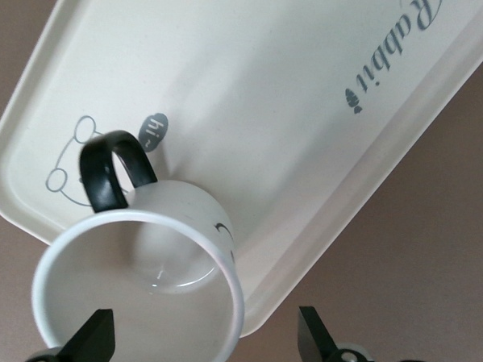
How far must the end effector travel sideways and vertically to aim directly at the cup, in metres? Digits only. Positive means right and down.
(-0.045, -0.013)

How far must the jaws travel forward to reach the level of the cup, in metres? Digits only.
0.061

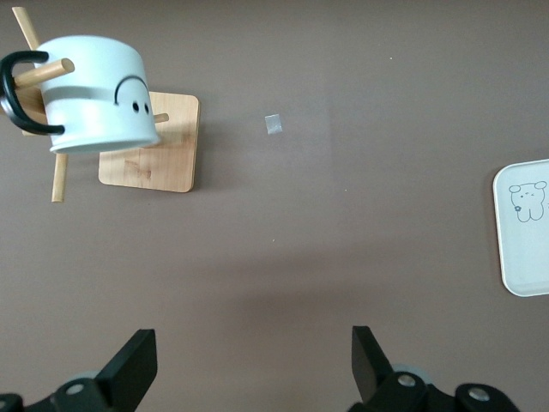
How far must the end effector travel sideways and vertically to aim directly at the cup, in metres? Digits only. Positive means right and down.
(-0.138, -0.139)

How far must the jaws travel forward to reach the level of the cup, in metres? Digits only.
0.122

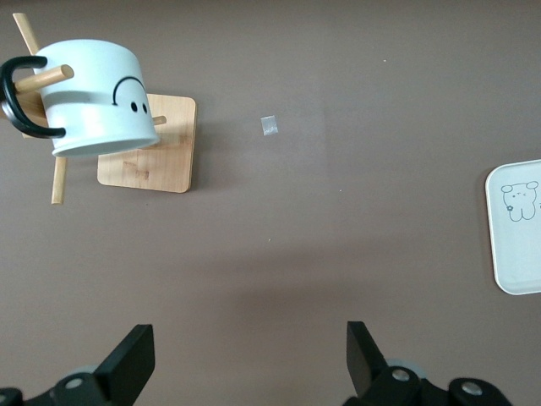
How far must the end effector travel sideways and vertically to aim directly at the cup, in metres? Digits only. Positive means right and down.
(-0.137, -0.130)

How far must the jaws travel forward to reach the level of the cup, in metres? Digits only.
0.122

